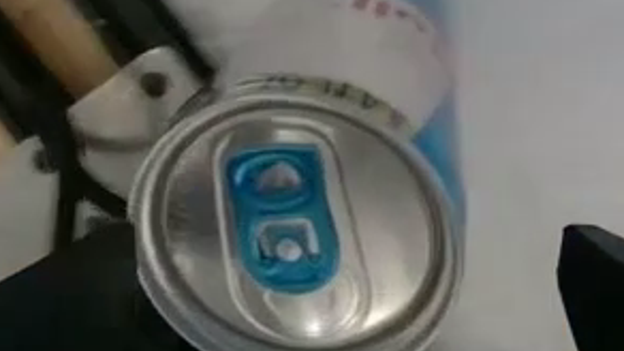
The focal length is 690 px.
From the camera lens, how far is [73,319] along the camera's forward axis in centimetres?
8.3

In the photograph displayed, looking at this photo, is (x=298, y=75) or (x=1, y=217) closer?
(x=298, y=75)

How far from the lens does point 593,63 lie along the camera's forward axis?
219 mm

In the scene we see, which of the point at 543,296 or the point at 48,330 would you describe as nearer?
the point at 48,330

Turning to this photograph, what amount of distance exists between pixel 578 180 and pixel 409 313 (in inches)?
5.74

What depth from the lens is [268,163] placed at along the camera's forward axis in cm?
10.8

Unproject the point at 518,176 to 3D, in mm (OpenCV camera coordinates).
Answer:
(69, 0, 241)

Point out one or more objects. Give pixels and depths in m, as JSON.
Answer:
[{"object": "blue-and-silver slim can", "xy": [308, 208], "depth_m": 0.110}]

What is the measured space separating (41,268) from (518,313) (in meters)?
0.21

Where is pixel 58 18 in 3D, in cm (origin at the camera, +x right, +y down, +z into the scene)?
(-8.5, -5.2, 22.2)

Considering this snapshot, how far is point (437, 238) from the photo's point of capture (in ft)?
0.36

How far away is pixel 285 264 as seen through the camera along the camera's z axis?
0.370 ft

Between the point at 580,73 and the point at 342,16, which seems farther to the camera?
the point at 580,73

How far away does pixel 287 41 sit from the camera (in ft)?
0.41

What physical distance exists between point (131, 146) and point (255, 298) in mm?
127

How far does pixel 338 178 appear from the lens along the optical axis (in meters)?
0.11

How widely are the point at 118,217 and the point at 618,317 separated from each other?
0.18 metres

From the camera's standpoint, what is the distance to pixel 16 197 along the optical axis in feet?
0.78
